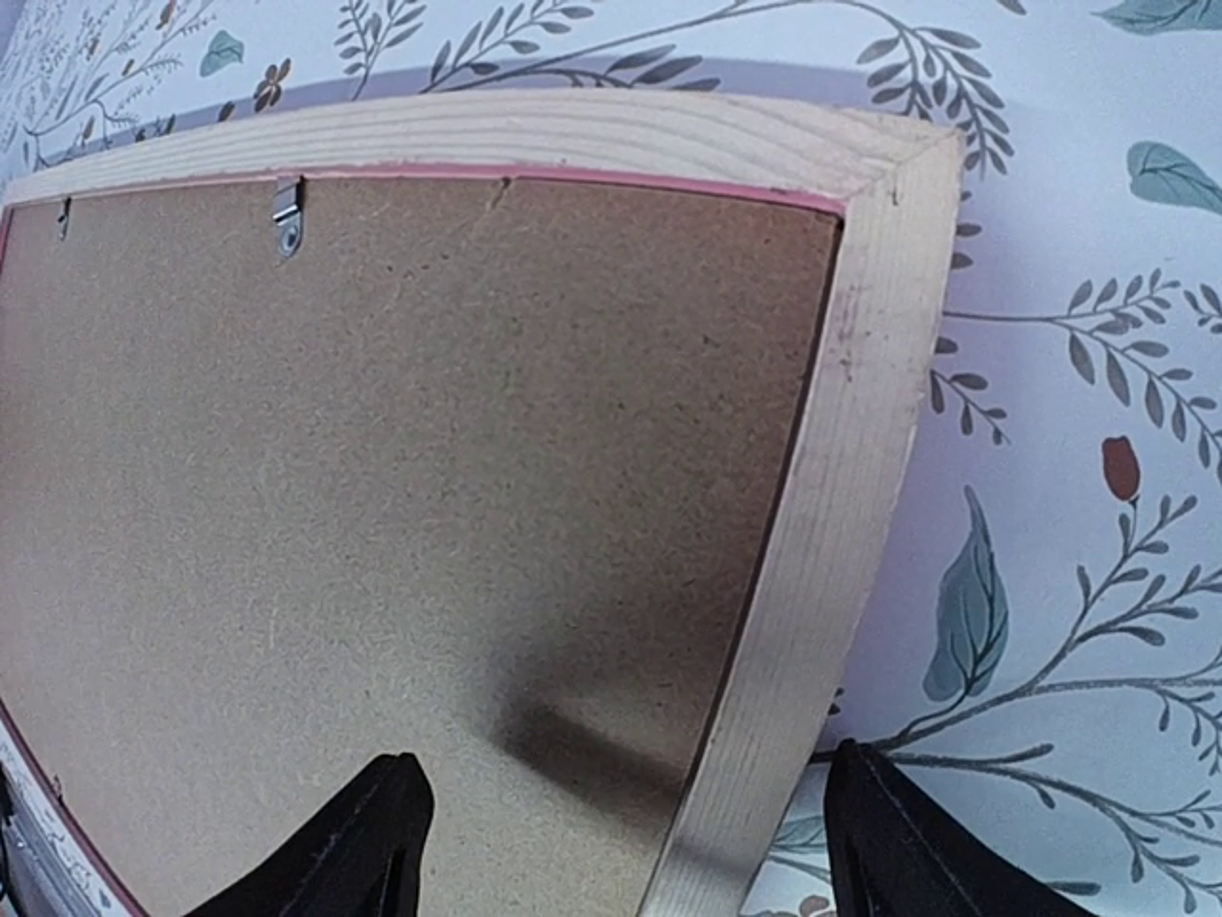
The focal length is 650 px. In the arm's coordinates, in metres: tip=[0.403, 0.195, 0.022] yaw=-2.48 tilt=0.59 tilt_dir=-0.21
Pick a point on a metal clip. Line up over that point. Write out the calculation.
Metal clip: at (291, 190)
Going straight down, the gripper lands at: (637, 772)
Offset right in the image: about -0.078 m
Offset up in the image: about 0.114 m
Image right, in the arm's axes = (cos(yaw), sin(yaw)) = (cos(-2.48), sin(-2.48)) = (-0.789, -0.614)
Image up, in the arm's axes = (-sin(yaw), cos(yaw)) = (0.614, -0.789)
Move = offset right * image right + offset up * image up = -0.078 * (-0.789, -0.614) + 0.114 * (0.614, -0.789) = (0.132, -0.042) m
Target = tip + move = (0.403, 0.195) + (0.132, -0.042) = (0.535, 0.153) m
Length of the move = sqrt(0.132^2 + (-0.042)^2) = 0.139 m
Lined up already (within 0.02 m)? 0.139 >= 0.02, so no
